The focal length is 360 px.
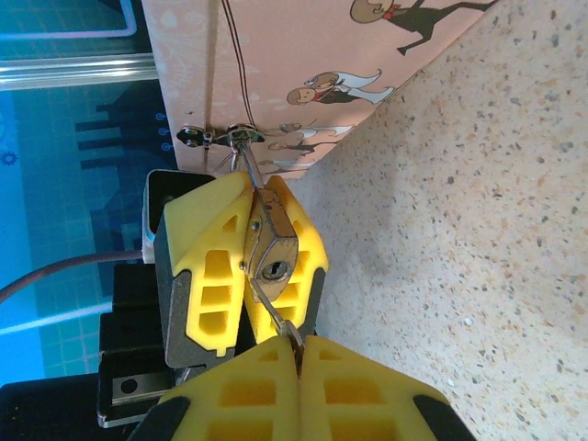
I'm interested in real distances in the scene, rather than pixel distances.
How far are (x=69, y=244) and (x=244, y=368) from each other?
0.75 metres

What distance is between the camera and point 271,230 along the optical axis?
0.11 m

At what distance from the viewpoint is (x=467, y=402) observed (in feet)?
0.56

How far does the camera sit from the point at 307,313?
0.478ft

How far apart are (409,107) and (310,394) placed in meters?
0.14

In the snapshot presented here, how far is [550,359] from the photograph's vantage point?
0.12 m

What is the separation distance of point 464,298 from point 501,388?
38mm

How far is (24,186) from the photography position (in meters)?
0.70

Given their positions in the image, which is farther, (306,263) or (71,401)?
(71,401)

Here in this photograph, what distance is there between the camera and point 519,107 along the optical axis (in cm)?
11.6

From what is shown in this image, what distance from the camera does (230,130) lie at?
15.6cm

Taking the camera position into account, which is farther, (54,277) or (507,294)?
(54,277)

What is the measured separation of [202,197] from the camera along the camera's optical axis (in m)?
0.13

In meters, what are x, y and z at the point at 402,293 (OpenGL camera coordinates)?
(0.062, -0.040, -0.206)

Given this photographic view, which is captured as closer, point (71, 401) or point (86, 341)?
point (71, 401)

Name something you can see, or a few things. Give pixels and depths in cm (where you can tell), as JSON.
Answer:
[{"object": "stiff little padlock", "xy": [273, 251], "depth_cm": 10.8}, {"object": "pink box", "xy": [277, 83]}]

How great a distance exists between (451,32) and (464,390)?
0.15 meters

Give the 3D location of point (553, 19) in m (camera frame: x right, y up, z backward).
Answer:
(0.073, 0.058, -0.101)
